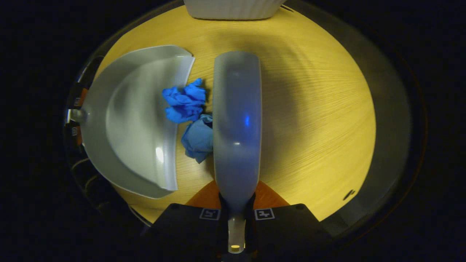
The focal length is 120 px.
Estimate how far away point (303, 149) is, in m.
0.135
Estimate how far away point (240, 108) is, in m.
0.071
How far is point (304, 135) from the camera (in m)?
0.131
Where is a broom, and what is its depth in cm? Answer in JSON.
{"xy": [236, 119], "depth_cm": 7.2}
